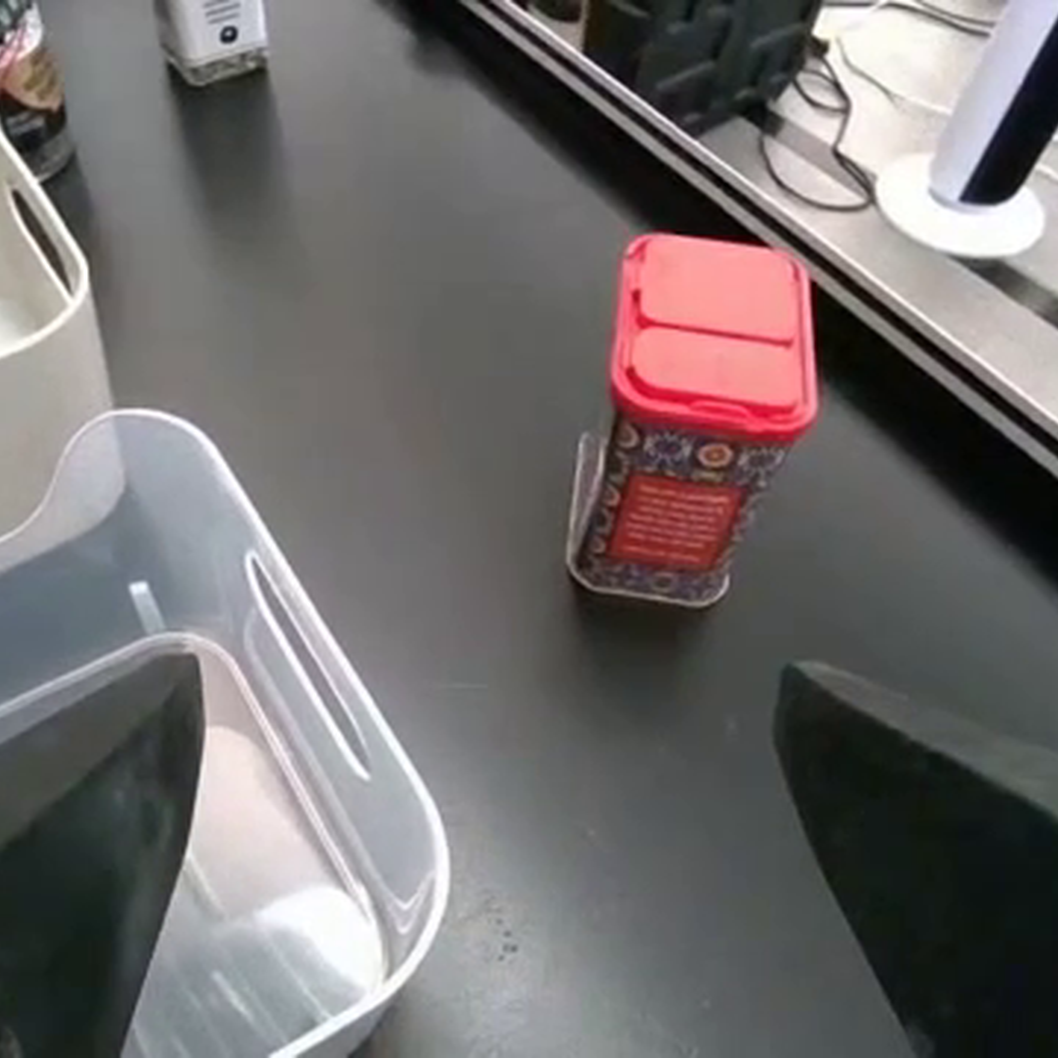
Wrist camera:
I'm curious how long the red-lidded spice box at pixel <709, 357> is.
Approximately 0.097 metres.

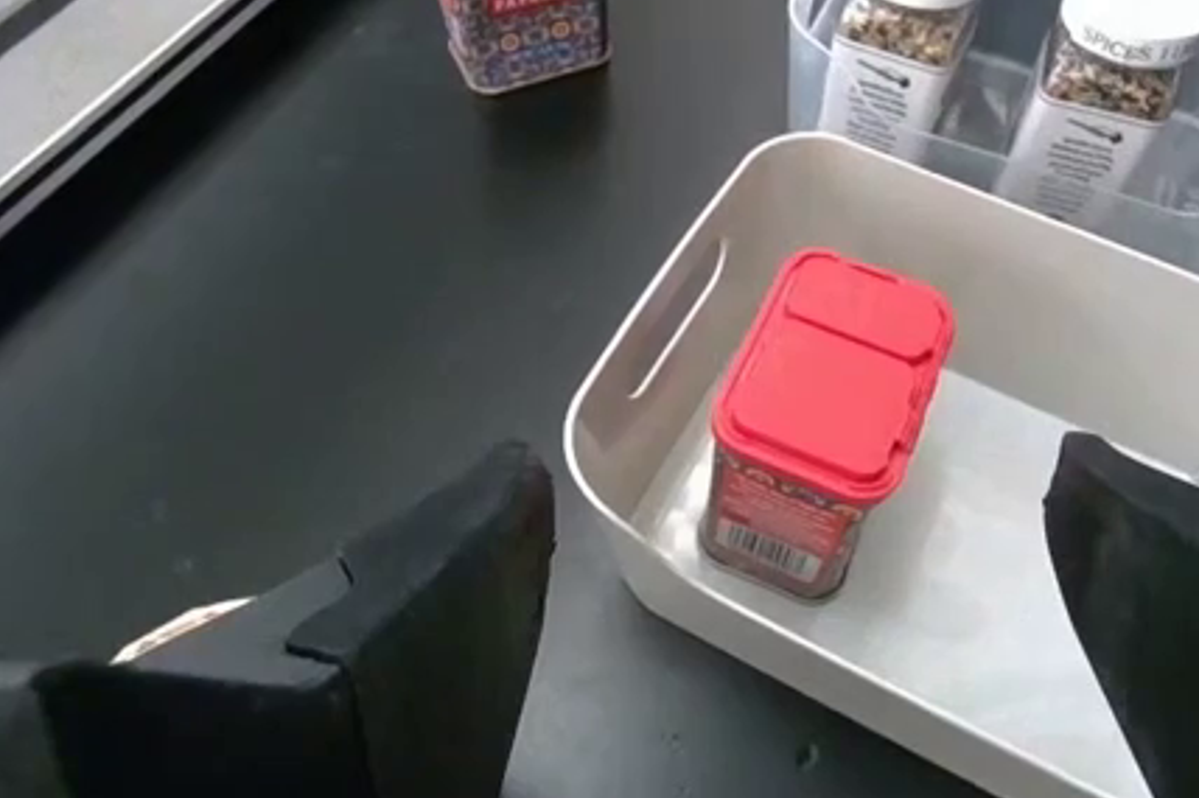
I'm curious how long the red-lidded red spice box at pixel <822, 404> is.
Approximately 0.097 metres.

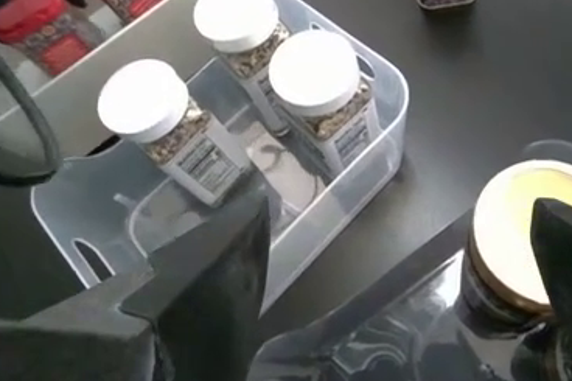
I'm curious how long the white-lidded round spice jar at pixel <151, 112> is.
Approximately 0.104 metres.

